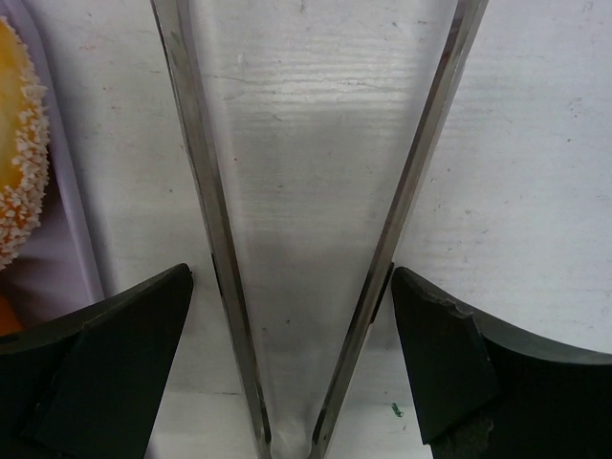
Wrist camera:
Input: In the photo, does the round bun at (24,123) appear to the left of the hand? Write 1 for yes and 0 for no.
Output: 1
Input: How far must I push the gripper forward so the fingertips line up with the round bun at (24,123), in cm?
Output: 1.2 centimetres
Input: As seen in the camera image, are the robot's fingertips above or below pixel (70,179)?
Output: below
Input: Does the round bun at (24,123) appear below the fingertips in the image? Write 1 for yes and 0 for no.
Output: 0
